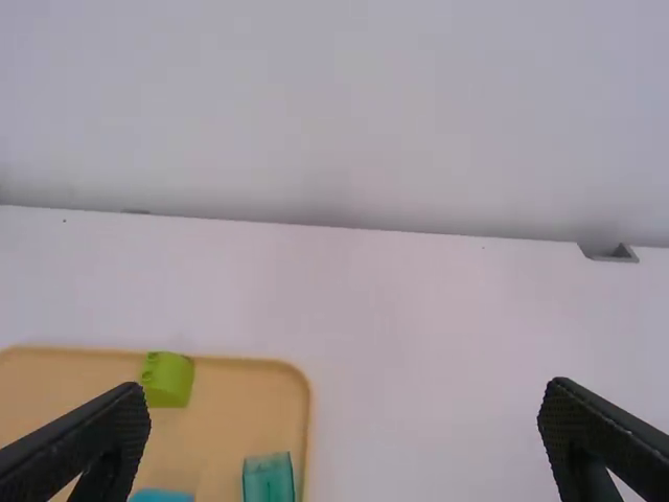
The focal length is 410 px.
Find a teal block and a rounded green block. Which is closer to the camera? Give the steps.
Teal block: pixel (270, 478), depth: about 27.6 cm
Rounded green block: pixel (166, 378), depth: about 30.9 cm
Depths: 27.6 < 30.9
Closer: teal block
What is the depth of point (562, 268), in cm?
47.2
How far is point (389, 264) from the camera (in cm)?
45.5
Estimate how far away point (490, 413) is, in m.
0.335
